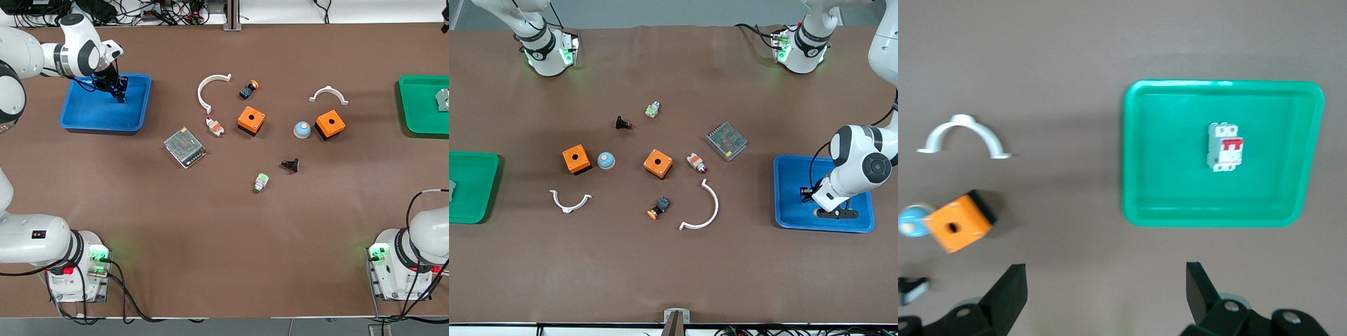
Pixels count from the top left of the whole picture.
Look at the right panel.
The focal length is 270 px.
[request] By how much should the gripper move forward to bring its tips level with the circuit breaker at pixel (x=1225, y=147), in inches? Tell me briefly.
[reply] Approx. 10.6 inches.
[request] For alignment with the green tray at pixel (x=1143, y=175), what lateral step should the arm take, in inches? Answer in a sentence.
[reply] It comes to 2.0 inches to the right.
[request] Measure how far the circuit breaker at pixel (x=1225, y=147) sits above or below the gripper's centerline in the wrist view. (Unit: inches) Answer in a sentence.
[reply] Jog 2.5 inches up.
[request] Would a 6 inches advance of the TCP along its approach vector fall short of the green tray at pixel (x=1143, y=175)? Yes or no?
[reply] Yes
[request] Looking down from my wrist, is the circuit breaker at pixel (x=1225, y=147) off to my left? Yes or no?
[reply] No
